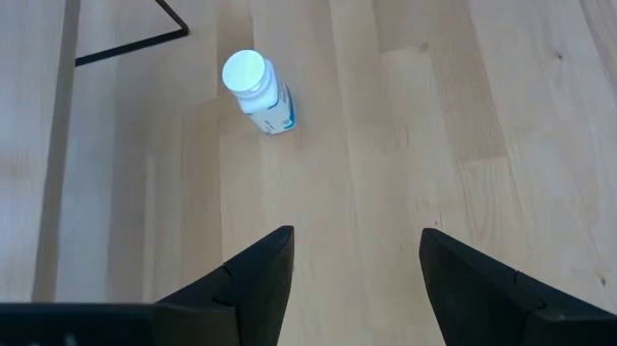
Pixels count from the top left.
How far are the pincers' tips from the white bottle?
Approximately 0.206 metres
